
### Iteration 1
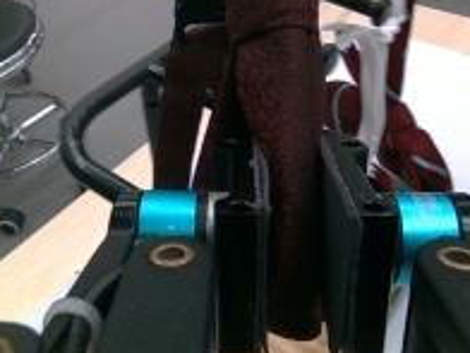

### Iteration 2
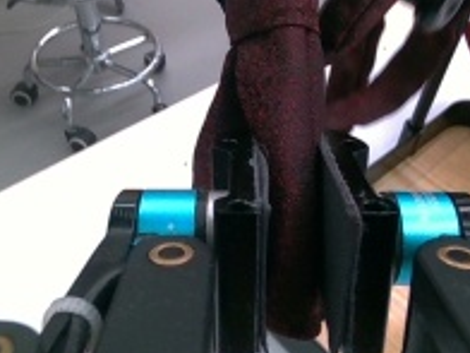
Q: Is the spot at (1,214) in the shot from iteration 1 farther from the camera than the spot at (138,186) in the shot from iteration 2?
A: Yes
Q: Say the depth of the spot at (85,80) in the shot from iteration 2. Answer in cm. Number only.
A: 128
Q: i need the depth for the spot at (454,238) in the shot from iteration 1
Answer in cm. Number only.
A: 7
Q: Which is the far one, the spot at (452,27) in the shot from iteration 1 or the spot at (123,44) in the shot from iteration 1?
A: spot at (123,44) in the shot from iteration 1
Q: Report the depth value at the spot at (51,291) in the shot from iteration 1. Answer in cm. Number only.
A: 37
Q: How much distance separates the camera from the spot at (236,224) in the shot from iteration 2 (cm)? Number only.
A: 8
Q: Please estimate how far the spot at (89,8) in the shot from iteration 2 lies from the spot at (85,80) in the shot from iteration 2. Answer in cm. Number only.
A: 18
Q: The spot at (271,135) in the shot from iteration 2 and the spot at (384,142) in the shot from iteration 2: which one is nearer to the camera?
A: spot at (271,135) in the shot from iteration 2
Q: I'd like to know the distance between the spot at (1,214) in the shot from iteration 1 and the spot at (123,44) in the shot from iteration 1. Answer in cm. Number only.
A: 84
